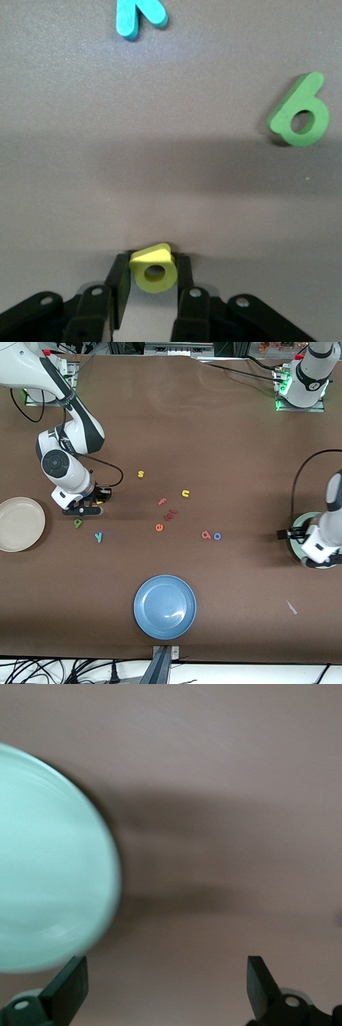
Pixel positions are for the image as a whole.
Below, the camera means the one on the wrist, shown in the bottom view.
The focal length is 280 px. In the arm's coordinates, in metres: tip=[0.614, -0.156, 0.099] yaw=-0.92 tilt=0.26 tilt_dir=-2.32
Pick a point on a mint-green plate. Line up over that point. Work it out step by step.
Mint-green plate: pixel (62, 855)
Where the gripper would land: (168, 886)
Gap right in the picture: about -0.093 m
Gap up in the picture: about 0.034 m
Picture right, in the arm's axes = (cos(yaw), sin(yaw)) = (cos(-0.92), sin(-0.92)) = (0.606, -0.796)
Picture up, in the arm's axes = (-sin(yaw), cos(yaw)) = (0.796, 0.606)
Move = gap right * picture right + gap up * picture up = -0.093 * (0.606, -0.796) + 0.034 * (0.796, 0.606) = (-0.029, 0.095) m
Goal = tip + move = (0.614, -0.156) + (-0.029, 0.095) = (0.585, -0.061) m
Length of the move = sqrt((-0.029)^2 + 0.095^2) = 0.099 m
Lined up already (within 0.02 m)? 0.099 >= 0.02, so no
